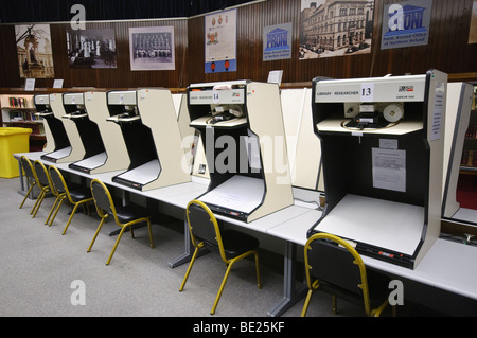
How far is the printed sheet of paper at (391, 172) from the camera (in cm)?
200.0
